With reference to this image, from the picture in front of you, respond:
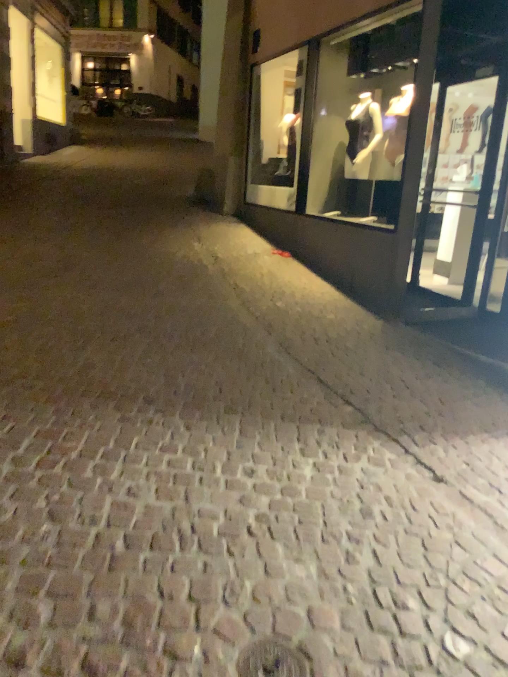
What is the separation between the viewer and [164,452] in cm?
246

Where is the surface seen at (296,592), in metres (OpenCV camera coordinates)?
(0.14, 0.84, 1.80)

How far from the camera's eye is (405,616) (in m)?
1.77

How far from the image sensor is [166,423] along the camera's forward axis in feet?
8.86

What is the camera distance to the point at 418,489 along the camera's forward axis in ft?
8.25

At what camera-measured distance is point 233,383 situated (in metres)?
3.24

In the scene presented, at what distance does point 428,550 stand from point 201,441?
3.53 ft

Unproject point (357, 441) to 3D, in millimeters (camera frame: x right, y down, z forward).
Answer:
(533, 566, 2859)

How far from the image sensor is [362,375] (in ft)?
11.8

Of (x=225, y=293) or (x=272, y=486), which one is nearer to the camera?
(x=272, y=486)

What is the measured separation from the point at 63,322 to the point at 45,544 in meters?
2.07

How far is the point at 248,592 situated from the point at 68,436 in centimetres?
110

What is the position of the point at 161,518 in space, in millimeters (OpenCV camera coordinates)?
(-335, 685, 2043)

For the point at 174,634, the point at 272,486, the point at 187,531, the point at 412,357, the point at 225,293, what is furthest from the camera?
the point at 225,293

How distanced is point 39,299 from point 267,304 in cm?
179

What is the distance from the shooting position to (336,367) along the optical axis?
3.66 metres

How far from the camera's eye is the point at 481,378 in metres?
3.71

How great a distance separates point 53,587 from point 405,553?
1.23m

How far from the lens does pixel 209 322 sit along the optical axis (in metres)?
4.11

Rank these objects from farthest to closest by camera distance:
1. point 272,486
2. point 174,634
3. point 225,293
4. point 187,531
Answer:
point 225,293
point 272,486
point 187,531
point 174,634

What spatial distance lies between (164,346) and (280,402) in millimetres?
897

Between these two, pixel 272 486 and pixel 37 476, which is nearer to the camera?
pixel 37 476
